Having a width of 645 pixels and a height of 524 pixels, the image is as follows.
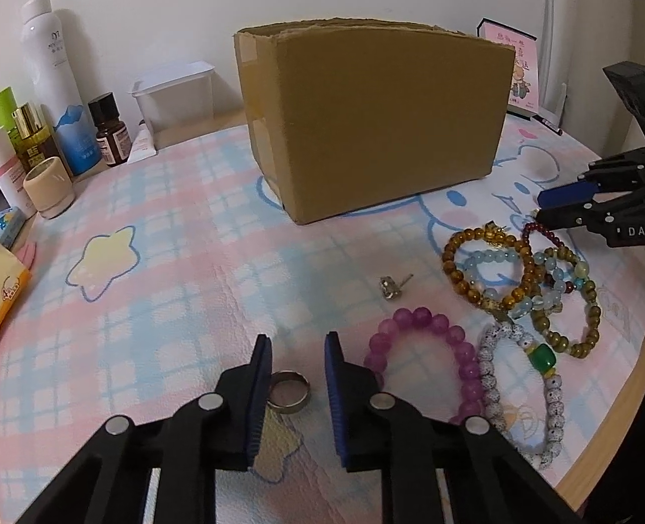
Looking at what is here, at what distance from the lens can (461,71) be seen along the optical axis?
0.475 ft

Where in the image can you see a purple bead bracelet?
(426, 361)

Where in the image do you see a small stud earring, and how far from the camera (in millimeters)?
(392, 286), 155 millimeters

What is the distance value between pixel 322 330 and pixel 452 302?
2.76 inches

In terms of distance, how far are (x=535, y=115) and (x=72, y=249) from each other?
652 mm

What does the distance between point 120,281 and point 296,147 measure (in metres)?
0.129

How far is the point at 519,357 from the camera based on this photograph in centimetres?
12.8

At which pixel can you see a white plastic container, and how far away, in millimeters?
(175, 95), 250 millimeters

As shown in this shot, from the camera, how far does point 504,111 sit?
0.179m

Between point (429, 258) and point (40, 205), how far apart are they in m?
0.320

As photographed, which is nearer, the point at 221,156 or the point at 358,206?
the point at 358,206

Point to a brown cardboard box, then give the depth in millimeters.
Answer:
(371, 120), 150 millimeters

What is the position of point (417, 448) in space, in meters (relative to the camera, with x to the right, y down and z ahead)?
(0.023, 0.042, 0.059)

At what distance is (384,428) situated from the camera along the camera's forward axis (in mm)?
70

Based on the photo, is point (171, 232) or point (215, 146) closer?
point (171, 232)

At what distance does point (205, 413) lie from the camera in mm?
67

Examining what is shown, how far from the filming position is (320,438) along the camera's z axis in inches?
4.20

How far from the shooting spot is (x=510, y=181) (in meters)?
0.238

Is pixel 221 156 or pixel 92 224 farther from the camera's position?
pixel 221 156

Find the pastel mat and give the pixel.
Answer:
(155, 286)

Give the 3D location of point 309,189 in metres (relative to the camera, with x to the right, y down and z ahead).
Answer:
(-0.007, -0.040, 0.168)

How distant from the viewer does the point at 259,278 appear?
161mm

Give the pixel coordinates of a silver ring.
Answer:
[288,391]
